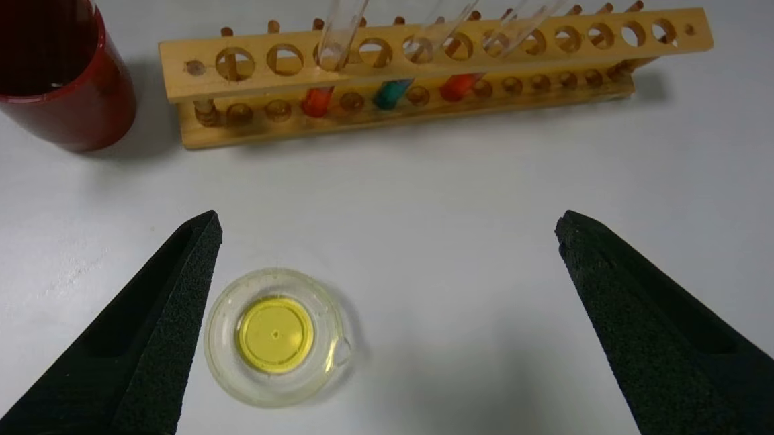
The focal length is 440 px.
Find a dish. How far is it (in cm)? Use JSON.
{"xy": [275, 335], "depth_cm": 32.0}
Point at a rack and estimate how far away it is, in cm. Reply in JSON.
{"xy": [400, 74], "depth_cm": 28.2}
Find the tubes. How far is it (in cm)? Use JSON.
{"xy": [339, 33], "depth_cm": 24.1}
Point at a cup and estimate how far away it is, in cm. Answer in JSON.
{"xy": [37, 74], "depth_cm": 28.2}
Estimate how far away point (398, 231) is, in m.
0.355
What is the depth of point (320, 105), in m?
0.324
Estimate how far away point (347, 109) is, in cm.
34.8
